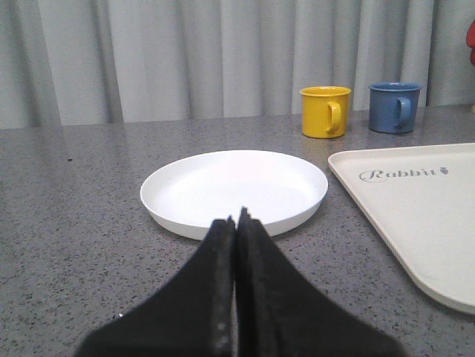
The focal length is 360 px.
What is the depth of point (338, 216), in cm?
33.5
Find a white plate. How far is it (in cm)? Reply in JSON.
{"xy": [234, 189], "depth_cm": 40.7}
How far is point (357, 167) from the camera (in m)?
0.440
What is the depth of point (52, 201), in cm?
39.9
